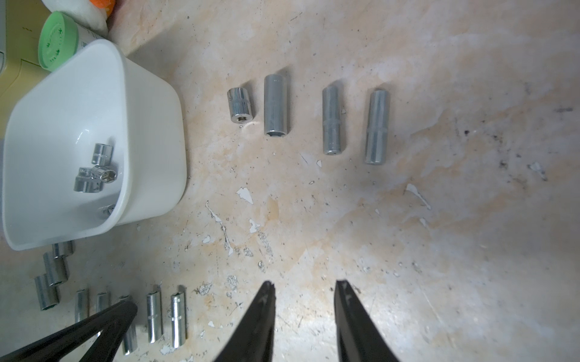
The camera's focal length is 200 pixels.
the surface at (133, 254) depth from viewpoint: 252 mm
the surface at (360, 74) to the surface at (67, 269) dist: 472 mm
the surface at (156, 218) camera depth: 240 mm
estimated depth of the surface at (360, 74): 161 mm
true distance the surface at (410, 208) to the surface at (430, 322): 71 mm
the surface at (133, 254) distance from the surface at (156, 218): 59 mm
